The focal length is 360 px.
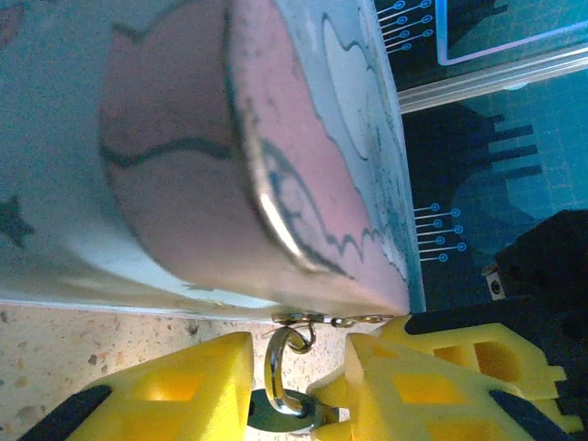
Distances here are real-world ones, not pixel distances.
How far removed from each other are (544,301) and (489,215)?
70.4 cm

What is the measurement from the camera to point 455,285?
741 mm

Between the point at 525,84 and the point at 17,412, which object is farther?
the point at 525,84

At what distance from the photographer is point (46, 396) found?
0.260ft

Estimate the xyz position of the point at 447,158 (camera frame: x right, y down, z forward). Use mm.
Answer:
(342, -136, 790)

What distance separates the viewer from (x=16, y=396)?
0.074m

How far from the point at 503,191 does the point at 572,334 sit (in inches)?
28.95

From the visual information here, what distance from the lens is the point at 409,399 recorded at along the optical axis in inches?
2.84

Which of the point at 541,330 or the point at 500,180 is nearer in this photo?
the point at 541,330

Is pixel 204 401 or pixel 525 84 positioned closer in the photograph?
pixel 204 401

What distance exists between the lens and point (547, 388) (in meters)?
0.091

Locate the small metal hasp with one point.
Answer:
(322,319)

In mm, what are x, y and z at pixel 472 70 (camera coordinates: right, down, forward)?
(381, -319, 755)

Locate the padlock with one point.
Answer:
(280, 415)

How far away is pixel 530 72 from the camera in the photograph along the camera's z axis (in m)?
0.729

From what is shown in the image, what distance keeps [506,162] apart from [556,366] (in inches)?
30.20

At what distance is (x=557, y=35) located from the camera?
2.186 feet

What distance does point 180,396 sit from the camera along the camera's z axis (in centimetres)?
7.4

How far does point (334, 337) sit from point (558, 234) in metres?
0.193
